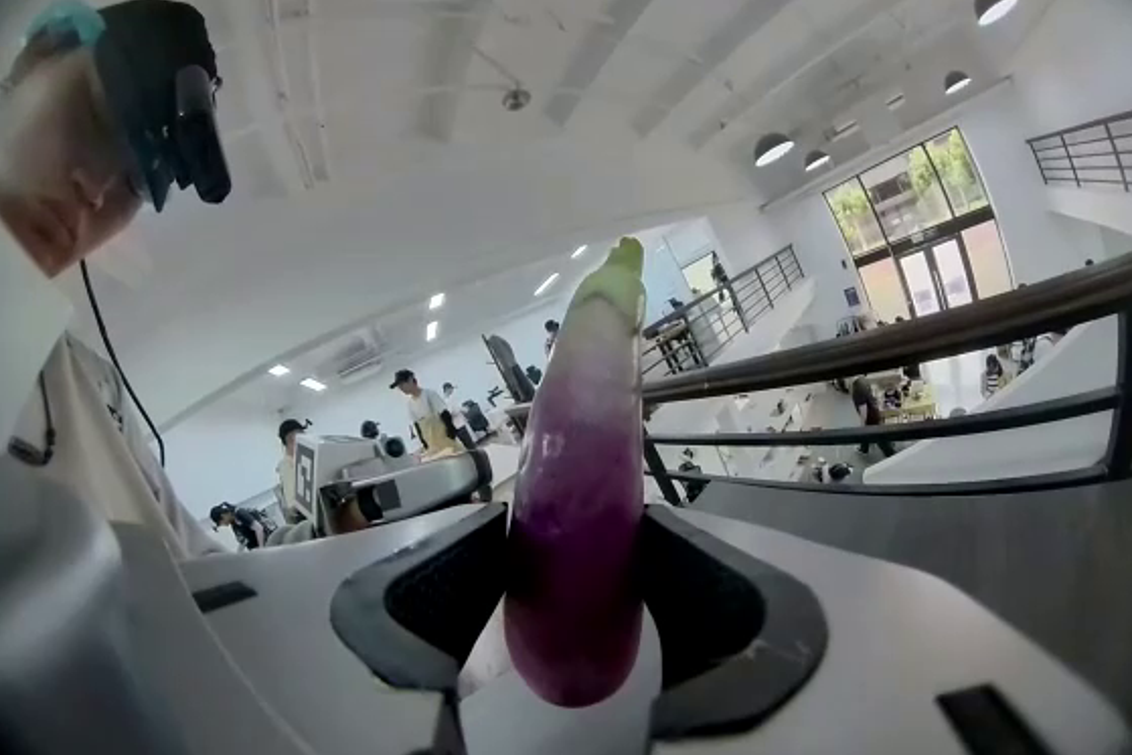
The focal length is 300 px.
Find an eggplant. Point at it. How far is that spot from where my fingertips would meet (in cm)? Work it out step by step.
Where the fingertips would meet: pixel (556, 503), depth ≈ 10.7 cm
Eggplant: pixel (572, 606), depth ≈ 8.1 cm
Ahead = object depth − fingertip depth = 8.1 − 10.7 = -2.6 cm
Right of the fingertips ≈ 0.6 cm
Down from the fingertips ≈ 2.5 cm
Total distance = √(ahead² + right² + down²) = √((-2.6)² + 0.6² + 2.5²) = 3.7 cm
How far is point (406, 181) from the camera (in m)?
2.335
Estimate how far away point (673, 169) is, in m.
4.186
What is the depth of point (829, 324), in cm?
542.1
